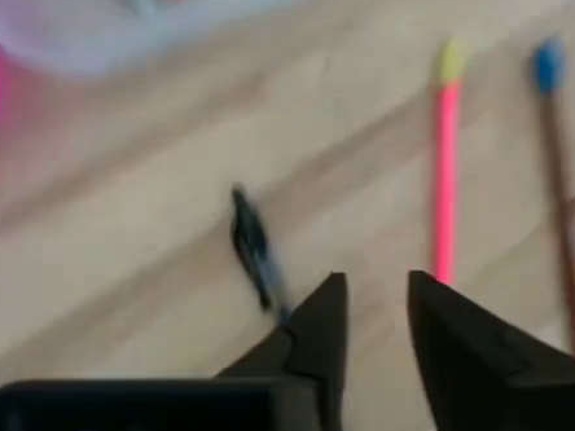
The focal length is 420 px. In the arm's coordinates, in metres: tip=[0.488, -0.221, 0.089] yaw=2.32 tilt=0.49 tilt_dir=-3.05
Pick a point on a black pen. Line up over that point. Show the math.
Black pen: at (253, 249)
Going straight down, the gripper lands at: (302, 260)
Error right in the picture ~ -0.021 m
Error up in the picture ~ 0.006 m
Picture right, in the arm's axes = (cos(yaw), sin(yaw)) = (cos(2.32), sin(2.32)) = (-0.681, 0.732)
Picture up, in the arm's axes = (-sin(yaw), cos(yaw)) = (-0.732, -0.681)
Move = error right * picture right + error up * picture up = -0.021 * (-0.681, 0.732) + 0.006 * (-0.732, -0.681) = (0.010, -0.019) m
New position = tip + move = (0.488, -0.221) + (0.010, -0.019) = (0.498, -0.240) m
Distance to move = sqrt(0.010**2 + (-0.019)**2) = 0.021 m
Lined up before moving (within 0.02 m)? 0.021 >= 0.02, so no
